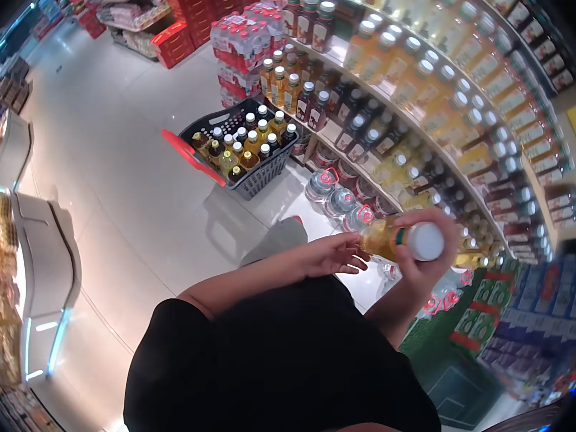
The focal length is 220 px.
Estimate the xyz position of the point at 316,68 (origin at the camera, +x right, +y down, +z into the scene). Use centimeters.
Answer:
(13.2, -65.8, 82.6)

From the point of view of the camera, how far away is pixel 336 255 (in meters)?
0.381

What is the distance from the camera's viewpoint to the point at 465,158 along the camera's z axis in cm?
54.3

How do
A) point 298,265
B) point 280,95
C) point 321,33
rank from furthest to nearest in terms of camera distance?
point 280,95 > point 321,33 > point 298,265

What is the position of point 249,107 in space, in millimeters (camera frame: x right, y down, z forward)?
(-205, -590, 1084)

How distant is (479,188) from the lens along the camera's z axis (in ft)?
1.883

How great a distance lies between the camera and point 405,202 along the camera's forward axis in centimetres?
98.1

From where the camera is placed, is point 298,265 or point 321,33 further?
point 321,33

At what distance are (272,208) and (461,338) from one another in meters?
2.145

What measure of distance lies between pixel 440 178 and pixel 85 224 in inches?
88.95

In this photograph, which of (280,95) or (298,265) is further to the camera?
(280,95)

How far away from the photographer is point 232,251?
1.369m

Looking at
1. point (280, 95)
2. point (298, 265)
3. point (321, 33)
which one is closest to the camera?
point (298, 265)

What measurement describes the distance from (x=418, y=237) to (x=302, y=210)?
1.301 meters

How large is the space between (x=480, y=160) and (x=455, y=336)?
1935 millimetres

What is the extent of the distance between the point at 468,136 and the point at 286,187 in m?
1.161

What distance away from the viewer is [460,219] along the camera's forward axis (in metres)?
0.793

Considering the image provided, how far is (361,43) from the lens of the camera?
1.584 feet

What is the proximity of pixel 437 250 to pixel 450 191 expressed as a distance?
82.5 centimetres

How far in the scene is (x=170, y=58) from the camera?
1478 millimetres

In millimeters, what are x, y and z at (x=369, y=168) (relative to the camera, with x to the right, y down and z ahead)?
(392, -229, 998)

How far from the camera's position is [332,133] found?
1.015 m
